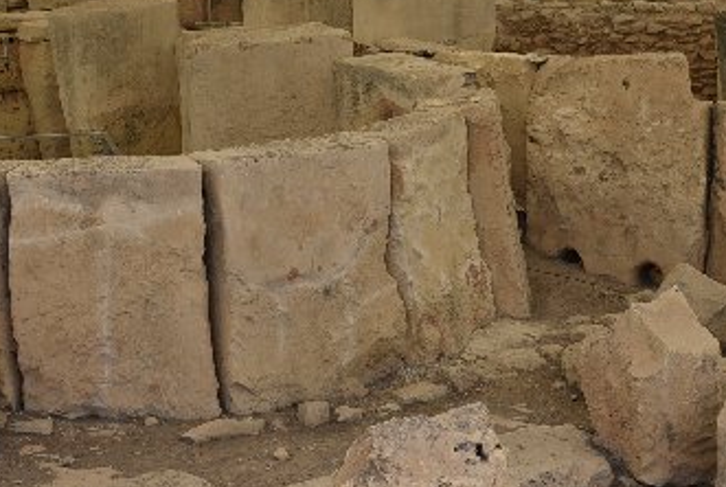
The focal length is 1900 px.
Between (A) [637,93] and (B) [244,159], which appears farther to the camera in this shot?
(A) [637,93]

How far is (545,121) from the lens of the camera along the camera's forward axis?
8.50 meters

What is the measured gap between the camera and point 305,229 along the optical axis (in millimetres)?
6847

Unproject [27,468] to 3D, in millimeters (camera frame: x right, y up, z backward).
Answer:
(-1131, -758, -6463)

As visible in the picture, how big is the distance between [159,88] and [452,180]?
10.5ft

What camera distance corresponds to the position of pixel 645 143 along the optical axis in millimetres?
8200

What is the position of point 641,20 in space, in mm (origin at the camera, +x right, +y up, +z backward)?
(1586, 1268, -10730)

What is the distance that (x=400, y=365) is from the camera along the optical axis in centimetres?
723

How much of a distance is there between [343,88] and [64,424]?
2448 millimetres

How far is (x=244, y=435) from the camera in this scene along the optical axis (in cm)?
674

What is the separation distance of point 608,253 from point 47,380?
2732 mm

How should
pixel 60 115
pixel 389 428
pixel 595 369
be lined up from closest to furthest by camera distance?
pixel 389 428
pixel 595 369
pixel 60 115

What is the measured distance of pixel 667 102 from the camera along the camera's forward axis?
320 inches

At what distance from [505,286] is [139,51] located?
10.2 ft

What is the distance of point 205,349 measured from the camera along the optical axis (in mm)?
6798

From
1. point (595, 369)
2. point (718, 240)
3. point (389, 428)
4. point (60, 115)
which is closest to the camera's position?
point (389, 428)

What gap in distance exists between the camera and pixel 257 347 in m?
6.84

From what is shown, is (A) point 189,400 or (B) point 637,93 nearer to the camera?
(A) point 189,400

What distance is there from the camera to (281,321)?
686 cm

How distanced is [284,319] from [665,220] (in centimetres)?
212

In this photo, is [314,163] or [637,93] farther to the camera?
[637,93]

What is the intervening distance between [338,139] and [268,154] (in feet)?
1.18

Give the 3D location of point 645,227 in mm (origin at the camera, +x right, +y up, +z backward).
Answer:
(1238, 72, -8252)
